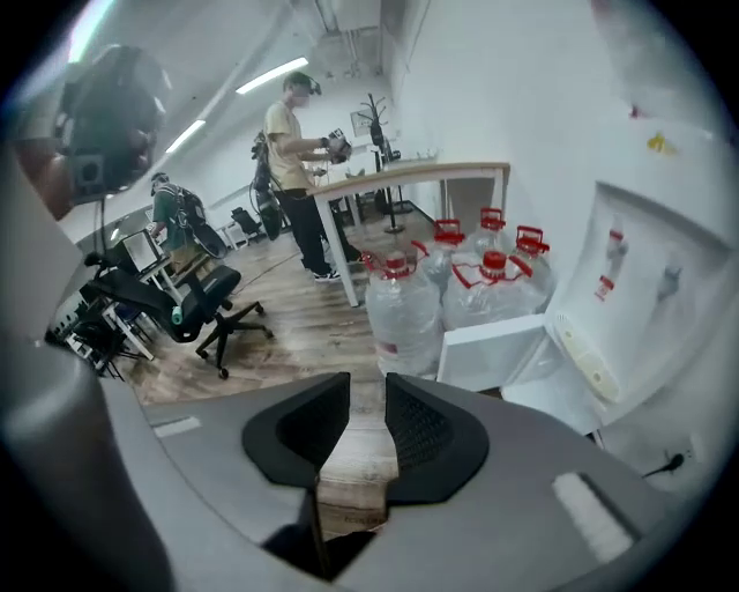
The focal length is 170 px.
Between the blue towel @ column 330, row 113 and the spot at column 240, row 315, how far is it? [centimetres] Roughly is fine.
blue towel not visible
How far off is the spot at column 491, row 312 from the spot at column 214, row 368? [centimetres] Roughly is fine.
about 159 cm
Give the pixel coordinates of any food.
no food in view
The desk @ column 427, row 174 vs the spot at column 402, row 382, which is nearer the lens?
the spot at column 402, row 382
